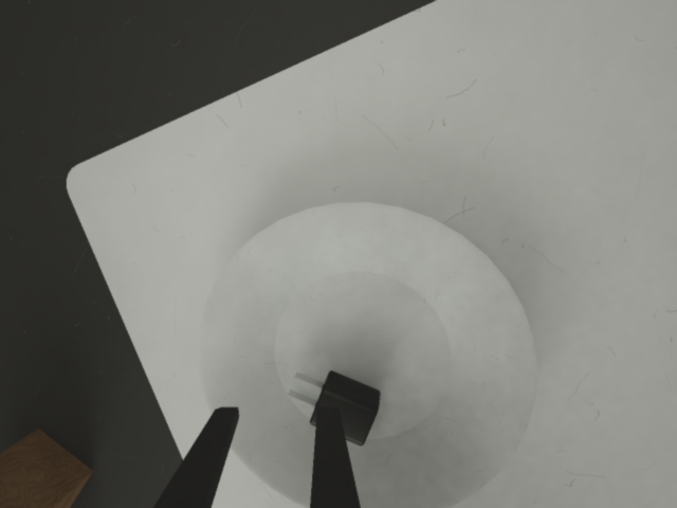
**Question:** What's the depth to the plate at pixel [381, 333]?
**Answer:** 23.8 cm

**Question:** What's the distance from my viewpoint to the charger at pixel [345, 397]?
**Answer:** 22.3 cm

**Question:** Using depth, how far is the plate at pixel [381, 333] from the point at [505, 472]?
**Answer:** 11.7 cm

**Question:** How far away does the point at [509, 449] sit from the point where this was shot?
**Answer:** 21.6 cm

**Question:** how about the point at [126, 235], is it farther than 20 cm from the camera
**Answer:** yep

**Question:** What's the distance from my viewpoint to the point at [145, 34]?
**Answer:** 23.5 cm

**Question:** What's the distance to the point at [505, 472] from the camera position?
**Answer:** 24.4 cm

